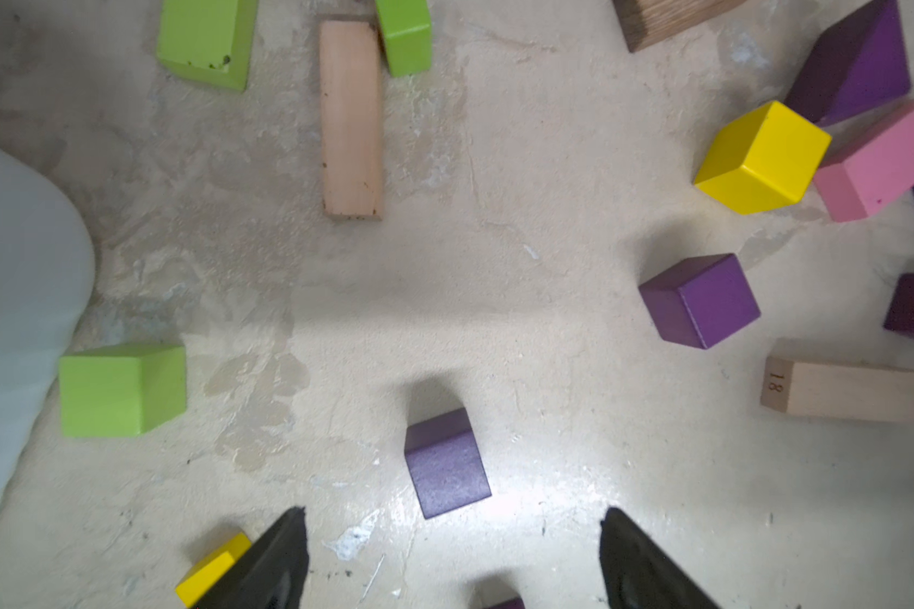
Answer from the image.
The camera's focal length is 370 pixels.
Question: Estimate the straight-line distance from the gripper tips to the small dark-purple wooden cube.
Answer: 6 cm away.

